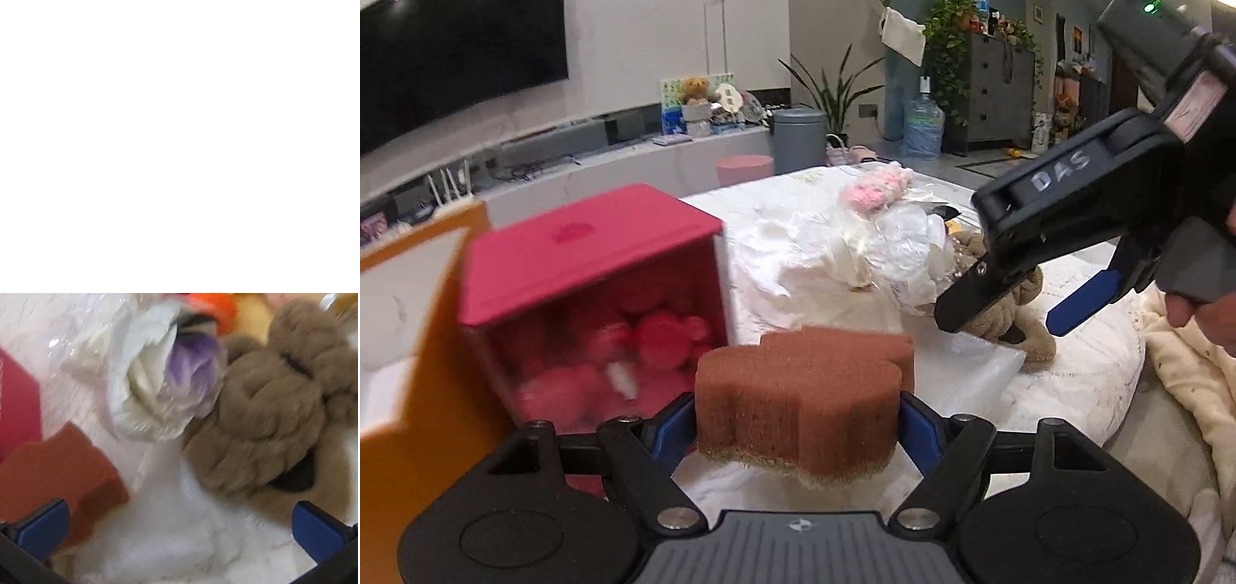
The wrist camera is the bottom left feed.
Give me the depth of the spot at pixel (x=16, y=554).
2.9 in from the camera.
quick q: the brown plush toy at (x=285, y=423) under 4 in from the cam? True or false?
False.
At what distance from the camera does the spot at pixel (x=246, y=395) appear?
It's about 6.5 in away.
Now find how far the brown plush toy at (x=285, y=423) is from the spot at pixel (x=246, y=395).
Estimated: 0.9 in.
Which object lies further away from the lens, the spot at pixel (x=25, y=329) or the spot at pixel (x=333, y=474)?
The more distant is the spot at pixel (x=25, y=329).
please estimate depth for the spot at pixel (x=144, y=327)
Maybe 6.2 in.
